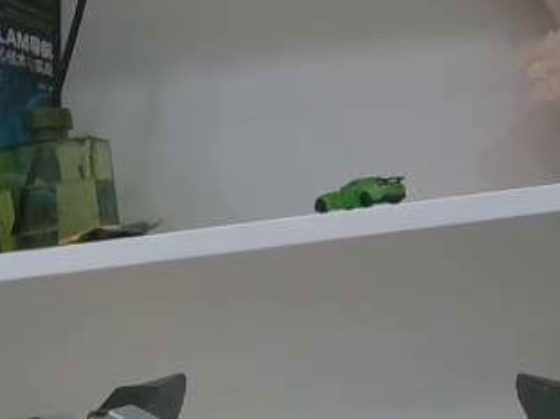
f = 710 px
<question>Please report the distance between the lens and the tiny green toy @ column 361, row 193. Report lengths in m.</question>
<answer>Roughly 0.555 metres.</answer>
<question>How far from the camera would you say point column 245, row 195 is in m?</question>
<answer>It's roughly 0.714 metres from the lens.</answer>
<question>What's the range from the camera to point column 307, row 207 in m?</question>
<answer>The depth is 0.710 metres.</answer>
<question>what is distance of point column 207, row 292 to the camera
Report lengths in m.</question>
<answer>Around 0.716 metres.</answer>
